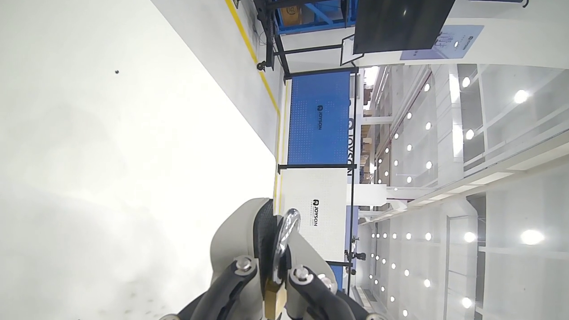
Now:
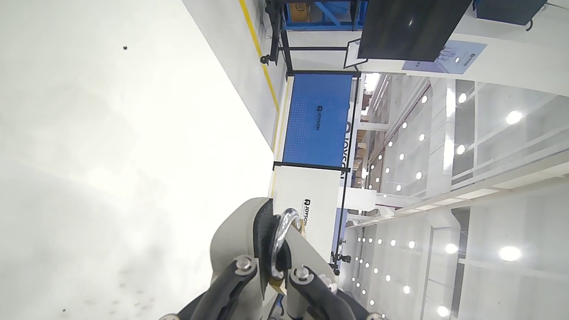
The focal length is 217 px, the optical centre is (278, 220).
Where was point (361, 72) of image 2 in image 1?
[358, 67]
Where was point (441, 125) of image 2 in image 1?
[447, 112]
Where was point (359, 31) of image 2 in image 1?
[352, 27]
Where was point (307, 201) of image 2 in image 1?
[315, 201]
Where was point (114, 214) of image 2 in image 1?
[118, 228]
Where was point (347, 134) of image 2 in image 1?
[351, 131]
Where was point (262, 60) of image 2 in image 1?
[258, 67]
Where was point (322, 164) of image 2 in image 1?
[328, 163]
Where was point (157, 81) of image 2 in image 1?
[149, 99]
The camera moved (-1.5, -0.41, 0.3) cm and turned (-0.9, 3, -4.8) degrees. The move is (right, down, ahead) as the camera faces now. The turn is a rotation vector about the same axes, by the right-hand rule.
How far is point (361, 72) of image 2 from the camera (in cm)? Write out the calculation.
Same point in image 1: (358, 67)
Lens distortion: small
Without the rotation = (358, 67) rotated by (0.9, -3, 4.8) degrees = (359, 72)
Shift in x = 359 - 361 = -2 px, too small to triangulate
Depth by eye ~ 305.8 cm
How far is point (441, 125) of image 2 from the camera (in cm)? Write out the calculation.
Same point in image 1: (447, 112)
Lens distortion: too large to triangulate
Depth by eye ~ 433.6 cm
